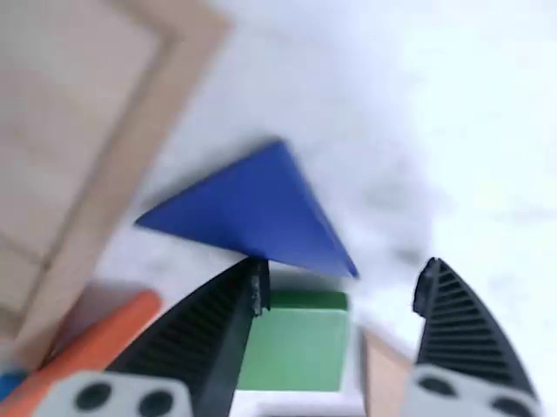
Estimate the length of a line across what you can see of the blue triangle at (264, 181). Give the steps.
True span ~ 3.7 cm
Opposite edges: (245, 254), (275, 140)
Apparent span = sqrt((275 - 245)**2 + (254 - 140)**2) = 118 px
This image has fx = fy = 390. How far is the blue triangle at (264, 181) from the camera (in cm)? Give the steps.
Distance from the camera = focal length * true span / apparent span = 390 * 3.7 / 118 = 12.2 cm
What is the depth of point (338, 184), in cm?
11.6
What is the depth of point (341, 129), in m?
0.11
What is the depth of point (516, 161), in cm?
11.4
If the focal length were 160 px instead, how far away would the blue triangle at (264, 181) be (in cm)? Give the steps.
Distance from the camera = focal length * true span / apparent span = 160 * 3.7 / 118 = 5.0 cm
